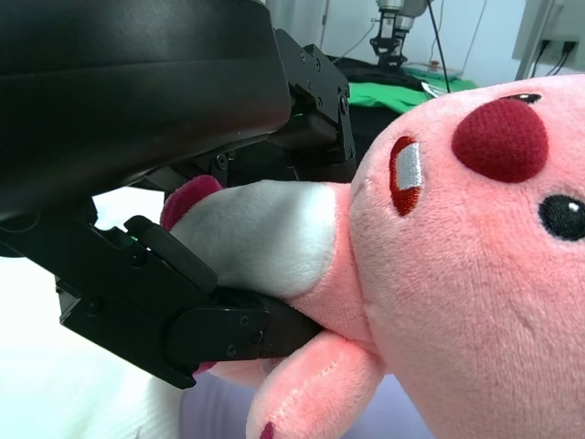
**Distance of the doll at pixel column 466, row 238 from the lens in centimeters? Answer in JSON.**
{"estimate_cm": 7.5}

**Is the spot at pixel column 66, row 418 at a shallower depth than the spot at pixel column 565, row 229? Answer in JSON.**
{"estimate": false}

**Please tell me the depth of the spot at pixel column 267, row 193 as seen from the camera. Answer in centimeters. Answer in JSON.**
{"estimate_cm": 10.5}

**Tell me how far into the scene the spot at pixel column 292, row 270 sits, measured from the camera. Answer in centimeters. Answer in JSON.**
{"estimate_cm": 9.6}

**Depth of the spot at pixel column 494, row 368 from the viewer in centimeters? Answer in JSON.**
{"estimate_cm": 7.3}

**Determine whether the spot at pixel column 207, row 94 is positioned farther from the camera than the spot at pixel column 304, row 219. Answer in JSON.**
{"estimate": false}

